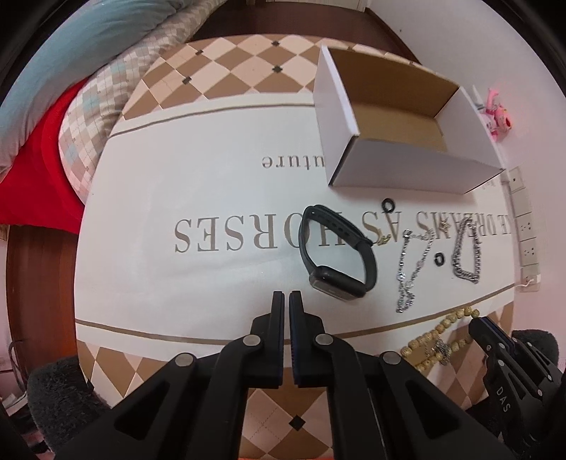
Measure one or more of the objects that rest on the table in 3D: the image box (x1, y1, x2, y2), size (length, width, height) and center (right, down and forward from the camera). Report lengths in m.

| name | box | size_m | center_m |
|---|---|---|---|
| black smart watch | [299, 205, 377, 300] | [0.066, 0.066, 0.036] | [0.043, 0.016, 0.153] |

